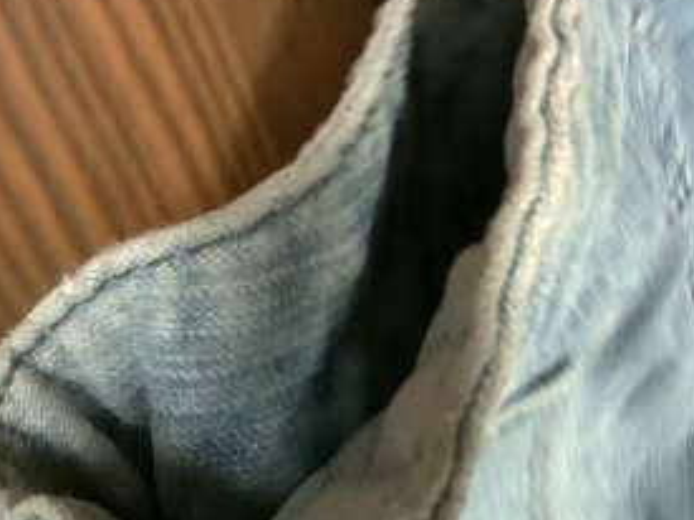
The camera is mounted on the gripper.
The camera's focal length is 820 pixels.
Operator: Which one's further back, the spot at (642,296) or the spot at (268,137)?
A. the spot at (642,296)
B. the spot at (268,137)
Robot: A.
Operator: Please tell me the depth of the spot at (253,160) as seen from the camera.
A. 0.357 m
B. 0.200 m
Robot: B.
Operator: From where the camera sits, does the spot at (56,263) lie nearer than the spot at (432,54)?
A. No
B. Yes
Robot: B.
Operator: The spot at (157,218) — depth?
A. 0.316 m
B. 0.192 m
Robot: B.
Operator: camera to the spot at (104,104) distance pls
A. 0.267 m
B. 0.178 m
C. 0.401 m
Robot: B.
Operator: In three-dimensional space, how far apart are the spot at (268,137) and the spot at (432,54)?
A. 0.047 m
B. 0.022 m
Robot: A.
